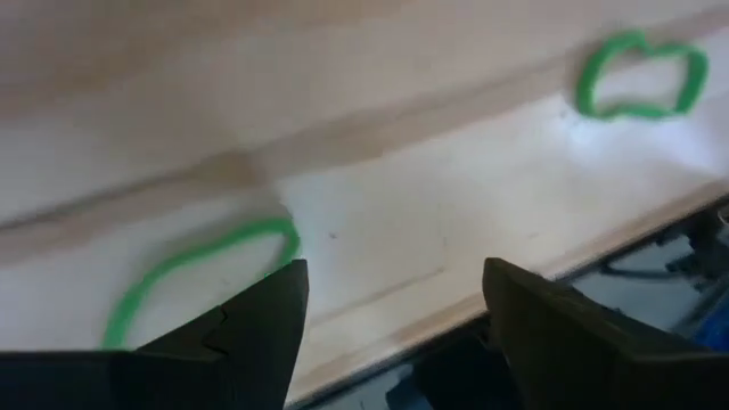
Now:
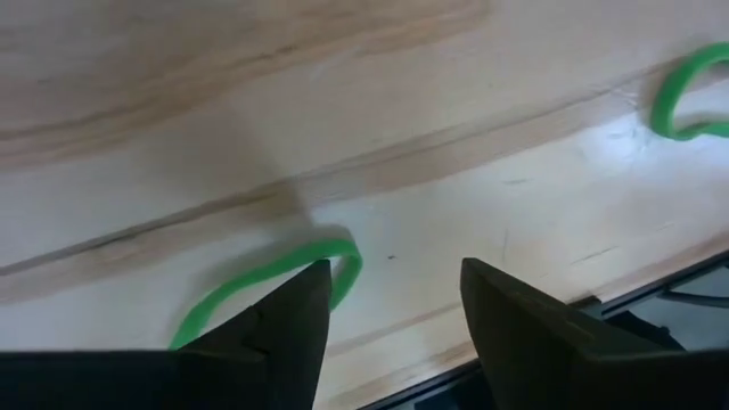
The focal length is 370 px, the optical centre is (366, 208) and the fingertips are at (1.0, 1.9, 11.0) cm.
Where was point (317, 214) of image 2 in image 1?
[256, 192]
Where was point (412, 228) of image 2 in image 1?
[354, 206]
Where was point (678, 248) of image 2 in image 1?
[612, 227]
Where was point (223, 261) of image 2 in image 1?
[161, 240]
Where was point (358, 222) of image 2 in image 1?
[297, 200]
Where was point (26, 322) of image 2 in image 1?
out of view
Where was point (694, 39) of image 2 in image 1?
[606, 24]
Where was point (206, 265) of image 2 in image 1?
[144, 245]
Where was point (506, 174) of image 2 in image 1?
[444, 154]
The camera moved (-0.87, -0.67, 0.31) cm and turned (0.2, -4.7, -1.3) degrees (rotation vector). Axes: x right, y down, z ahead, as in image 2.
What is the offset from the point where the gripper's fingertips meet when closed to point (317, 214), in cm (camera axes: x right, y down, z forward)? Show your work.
Same point in image 1: (256, 192)
Lens distortion: small
Corrected for the turn = (256, 192) rotated by (-0.2, 4.7, 1.3) degrees = (289, 192)
Parallax in x = 289 − 317 = -28 px
Pixels from centre = 289 − 366 = -77 px
Depth = (focal length × move right − pixels from centre × move ahead) ÷ parallax = (370 × (-0.87) − (-77) × 0.31) ÷ (-28) = (-321.9 − (-23.87)) ÷ (-28) = -298.03 ÷ (-28) = 10.6 cm
Right of the camera = (x − centre x) × depth ÷ focal length = (317 − 366) × 10.6 ÷ 370 = -1.4 cm
Down from the camera = (y − centre y) × depth ÷ focal length = (214 − 208) × 10.6 ÷ 370 = 0.2 cm
From the fingertips = (right, down, depth) − fingertips = (-1.4, 0.2, 10.6) − (1.0, 1.9, 11.0) = (-2.4, -1.7, -0.4) cm
If I closed now, would that point be between the fingertips? maybe
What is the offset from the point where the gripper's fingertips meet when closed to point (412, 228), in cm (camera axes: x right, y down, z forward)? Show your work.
Same point in image 1: (354, 206)
Lens distortion: small
Corrected for the turn = (354, 206) rotated by (-0.2, 4.7, 1.3) degrees = (384, 207)
Parallax in x = 384 − 412 = -28 px
Pixels from centre = 384 − 366 = 18 px
Depth = (focal length × move right − pixels from centre × move ahead) ÷ parallax = (370 × (-0.87) − 18 × 0.31) ÷ (-28) = (-321.9 − 5.58) ÷ (-28) = -327.48 ÷ (-28) = 11.7 cm
Right of the camera = (x − centre x) × depth ÷ focal length = (412 − 366) × 11.7 ÷ 370 = 1.5 cm
Down from the camera = (y − centre y) × depth ÷ focal length = (228 − 208) × 11.7 ÷ 370 = 0.6 cm
From the fingertips = (right, down, depth) − fingertips = (1.5, 0.6, 11.7) − (1.0, 1.9, 11.0) = (0.5, -1.3, 0.7) cm
If I closed now, would that point be between the fingertips? maybe
